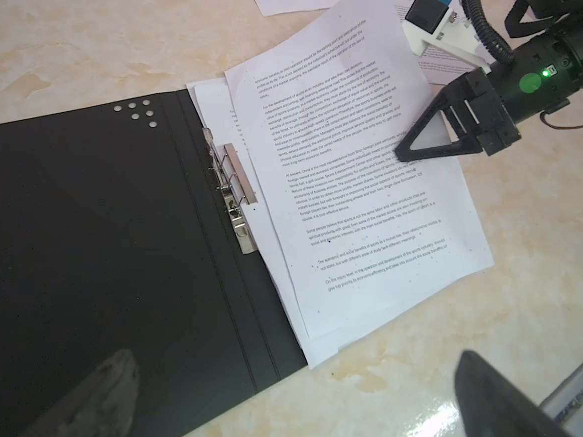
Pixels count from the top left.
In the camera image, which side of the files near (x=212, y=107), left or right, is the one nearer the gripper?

right

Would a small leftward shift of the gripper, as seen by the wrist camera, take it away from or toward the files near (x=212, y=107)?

toward

